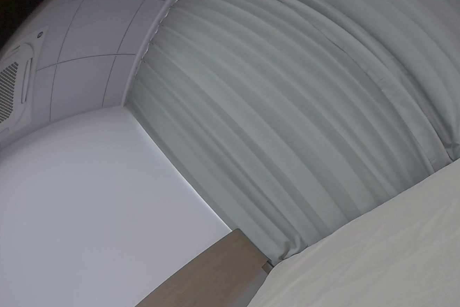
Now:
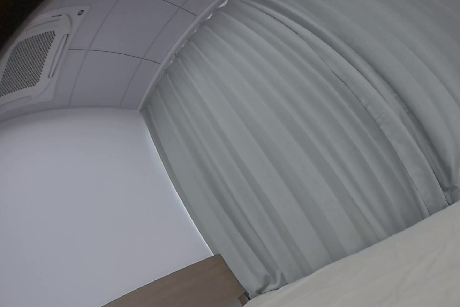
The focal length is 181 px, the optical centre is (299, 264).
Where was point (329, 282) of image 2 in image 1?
[351, 240]
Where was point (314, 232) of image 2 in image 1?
[327, 195]
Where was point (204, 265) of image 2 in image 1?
[227, 241]
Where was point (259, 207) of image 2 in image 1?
[272, 178]
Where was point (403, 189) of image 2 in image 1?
[408, 148]
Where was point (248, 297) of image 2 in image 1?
[272, 264]
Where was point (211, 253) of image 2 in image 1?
[229, 229]
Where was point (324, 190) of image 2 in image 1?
[334, 155]
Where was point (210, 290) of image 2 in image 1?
[237, 263]
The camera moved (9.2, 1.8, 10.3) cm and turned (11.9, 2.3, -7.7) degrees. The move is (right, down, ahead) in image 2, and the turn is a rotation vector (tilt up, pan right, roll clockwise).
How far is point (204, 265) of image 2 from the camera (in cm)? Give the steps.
Match in image 1: (227, 241)
Lens distortion: too large to triangulate
Estimated depth ≈ 126.2 cm
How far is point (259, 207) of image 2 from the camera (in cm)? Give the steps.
Match in image 1: (272, 178)
Lens distortion: too large to triangulate
Estimated depth ≈ 118.8 cm
